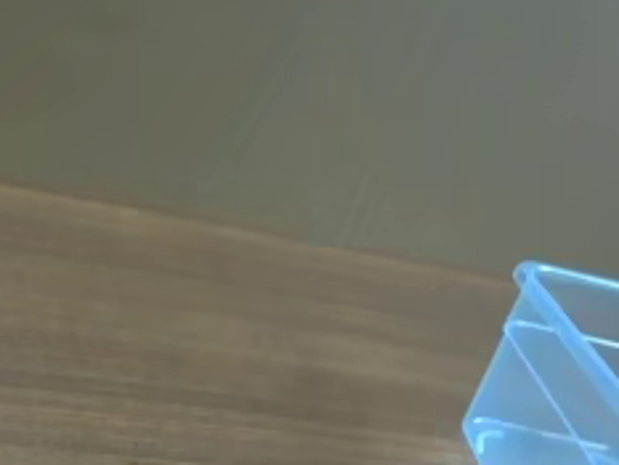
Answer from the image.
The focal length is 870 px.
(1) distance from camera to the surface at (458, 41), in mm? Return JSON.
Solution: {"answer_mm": 628}
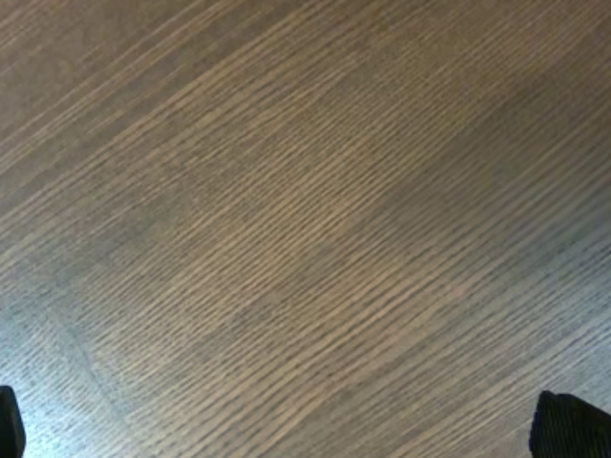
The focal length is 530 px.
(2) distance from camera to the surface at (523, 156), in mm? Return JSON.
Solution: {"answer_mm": 218}
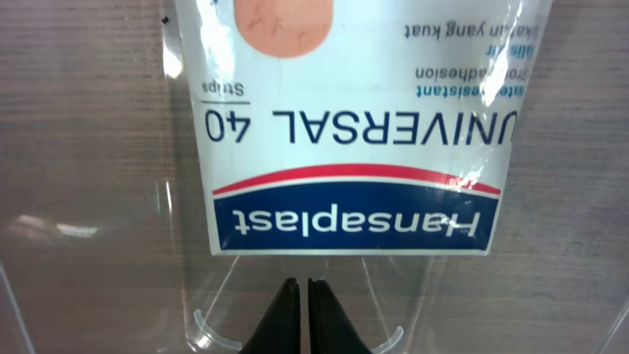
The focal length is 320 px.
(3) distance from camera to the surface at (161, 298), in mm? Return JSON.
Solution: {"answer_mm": 151}
